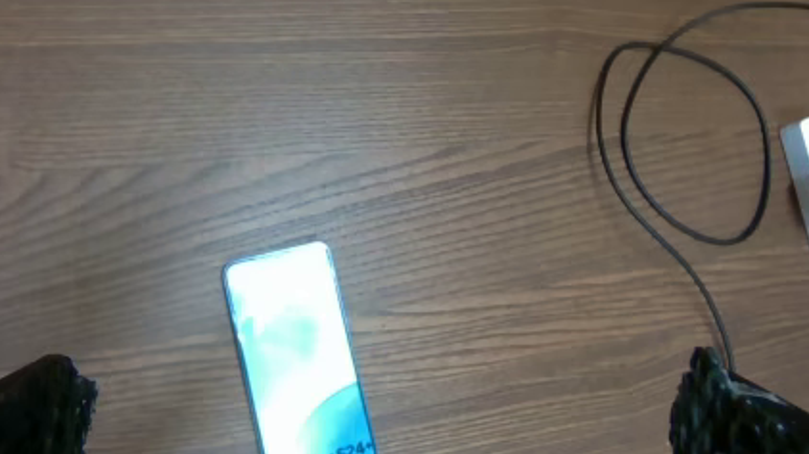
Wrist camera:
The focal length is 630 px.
In gripper-forward terms, how far away is the phone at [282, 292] from the tips? No need to be exact.

About 0.28 meters, forward only.

Would you need to slide right to line up with the phone? (Y/N)

N.

